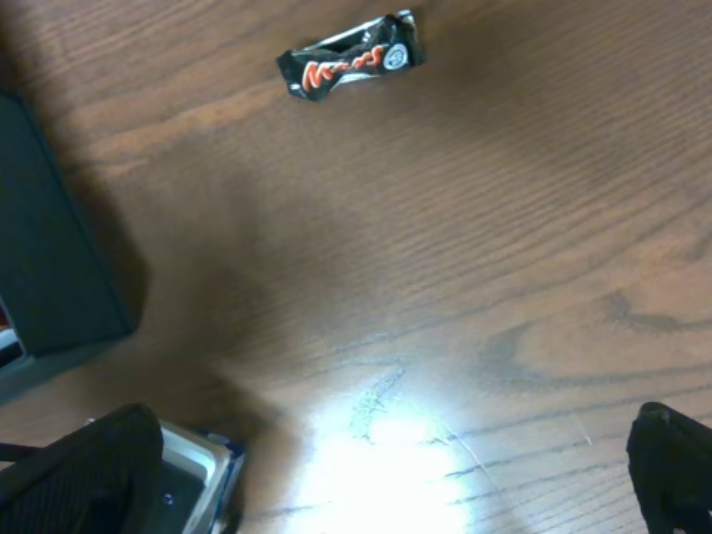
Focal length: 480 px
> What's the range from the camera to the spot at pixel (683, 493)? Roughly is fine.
0.07 m
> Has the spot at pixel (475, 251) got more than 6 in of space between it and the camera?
Yep
